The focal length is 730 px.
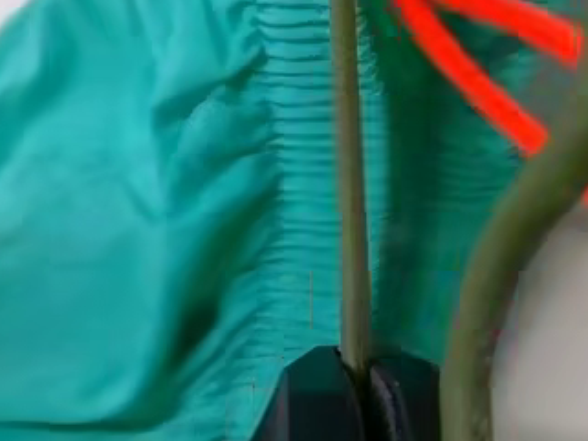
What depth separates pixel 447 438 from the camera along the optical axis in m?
0.061

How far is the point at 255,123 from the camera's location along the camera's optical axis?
12.5cm

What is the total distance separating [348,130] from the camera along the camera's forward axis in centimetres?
9.3

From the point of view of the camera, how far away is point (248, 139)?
0.126 metres

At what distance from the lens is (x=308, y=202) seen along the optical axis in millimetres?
120

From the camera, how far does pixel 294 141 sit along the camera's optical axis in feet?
0.397

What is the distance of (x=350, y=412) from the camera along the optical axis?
71 mm

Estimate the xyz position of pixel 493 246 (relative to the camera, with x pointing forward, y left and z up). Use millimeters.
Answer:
(57, -16, -2)

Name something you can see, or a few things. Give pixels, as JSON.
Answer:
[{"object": "orange drawstring", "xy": [522, 19]}]

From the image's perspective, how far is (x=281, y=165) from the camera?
0.123m

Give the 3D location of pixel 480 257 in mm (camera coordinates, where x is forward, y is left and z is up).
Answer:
(57, -15, -3)
